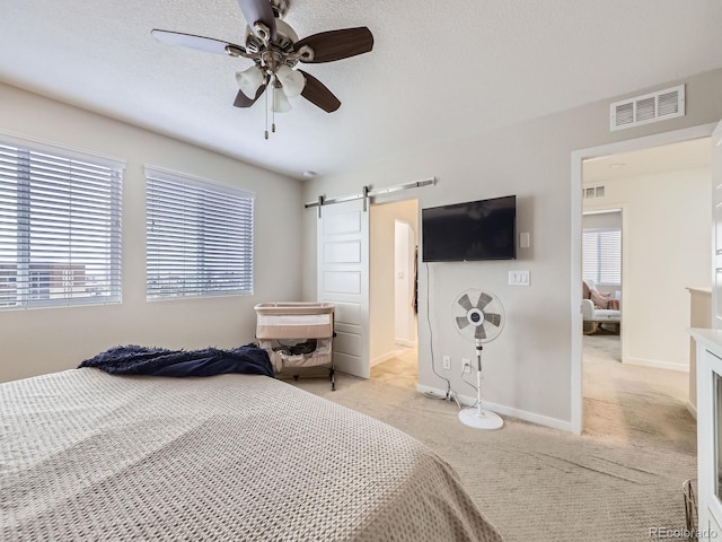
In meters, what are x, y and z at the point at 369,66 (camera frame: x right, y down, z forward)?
(0.05, -1.23, 1.80)

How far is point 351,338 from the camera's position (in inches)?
141

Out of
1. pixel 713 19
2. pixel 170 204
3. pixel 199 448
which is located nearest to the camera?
pixel 199 448

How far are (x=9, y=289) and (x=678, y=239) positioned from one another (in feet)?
21.4

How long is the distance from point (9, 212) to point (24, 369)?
1.08 metres

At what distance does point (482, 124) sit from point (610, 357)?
387 cm

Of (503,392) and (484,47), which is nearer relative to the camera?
(484,47)

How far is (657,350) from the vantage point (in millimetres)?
3789

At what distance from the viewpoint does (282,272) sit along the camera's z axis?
12.7ft

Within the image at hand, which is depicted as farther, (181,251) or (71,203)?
(181,251)

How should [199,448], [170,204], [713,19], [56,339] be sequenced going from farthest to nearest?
[170,204], [56,339], [713,19], [199,448]

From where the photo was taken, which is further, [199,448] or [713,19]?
[713,19]

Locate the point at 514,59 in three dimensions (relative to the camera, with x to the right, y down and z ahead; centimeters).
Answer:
(89, -122, 174)

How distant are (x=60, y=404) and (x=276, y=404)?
0.87m

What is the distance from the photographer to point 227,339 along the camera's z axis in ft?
10.7

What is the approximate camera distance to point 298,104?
7.25ft

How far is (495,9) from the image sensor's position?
4.64ft

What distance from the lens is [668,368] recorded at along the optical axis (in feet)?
12.0

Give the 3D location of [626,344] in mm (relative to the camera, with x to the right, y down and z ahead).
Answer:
(3491, 971, 3953)

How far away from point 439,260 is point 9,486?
268 cm

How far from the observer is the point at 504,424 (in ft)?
7.88

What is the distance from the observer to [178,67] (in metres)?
1.82

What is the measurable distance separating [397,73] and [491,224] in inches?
53.6
